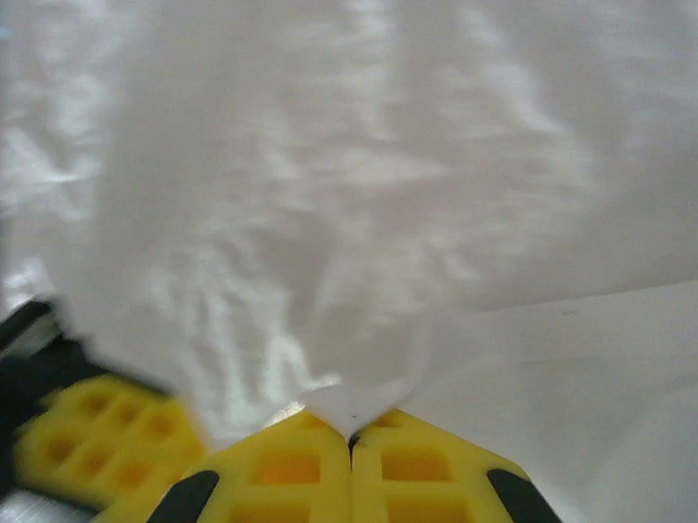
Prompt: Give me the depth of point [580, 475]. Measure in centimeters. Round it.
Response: 16

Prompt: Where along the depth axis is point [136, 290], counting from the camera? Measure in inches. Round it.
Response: 13

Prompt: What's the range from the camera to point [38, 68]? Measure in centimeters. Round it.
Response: 40

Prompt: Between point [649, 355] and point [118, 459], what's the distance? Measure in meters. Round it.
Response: 0.18

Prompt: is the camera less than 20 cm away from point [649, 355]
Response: Yes.

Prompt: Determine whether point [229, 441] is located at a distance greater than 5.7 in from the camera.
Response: Yes.

